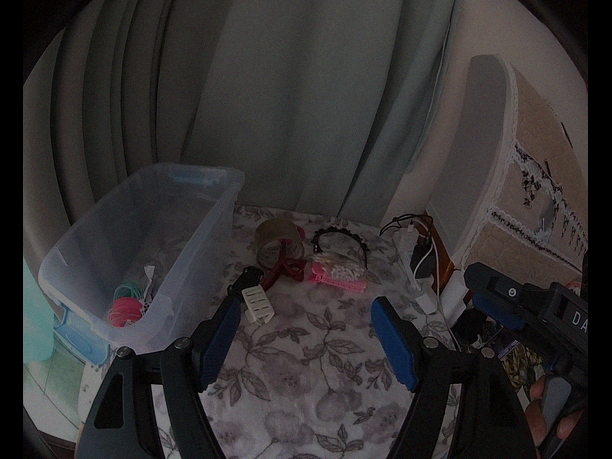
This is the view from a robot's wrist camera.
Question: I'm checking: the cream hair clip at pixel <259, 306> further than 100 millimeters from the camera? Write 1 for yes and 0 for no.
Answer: 1

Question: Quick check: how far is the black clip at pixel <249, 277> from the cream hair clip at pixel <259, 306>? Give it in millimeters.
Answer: roughly 74 millimeters

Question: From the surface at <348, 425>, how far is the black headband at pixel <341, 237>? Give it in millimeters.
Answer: roughly 403 millimeters

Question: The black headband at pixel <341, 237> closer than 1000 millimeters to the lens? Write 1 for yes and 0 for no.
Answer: 1

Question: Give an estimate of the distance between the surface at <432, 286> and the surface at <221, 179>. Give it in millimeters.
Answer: roughly 478 millimeters

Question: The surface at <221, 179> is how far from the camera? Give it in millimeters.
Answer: roughly 331 millimeters

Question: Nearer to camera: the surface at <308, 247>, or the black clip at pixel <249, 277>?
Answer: the black clip at pixel <249, 277>

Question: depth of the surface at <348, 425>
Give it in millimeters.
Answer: roughly 204 millimeters

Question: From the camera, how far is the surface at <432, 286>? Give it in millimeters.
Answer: roughly 418 millimeters

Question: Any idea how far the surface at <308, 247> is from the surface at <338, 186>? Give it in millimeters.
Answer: roughly 155 millimeters

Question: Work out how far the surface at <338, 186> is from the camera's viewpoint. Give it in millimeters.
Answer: roughly 474 millimeters

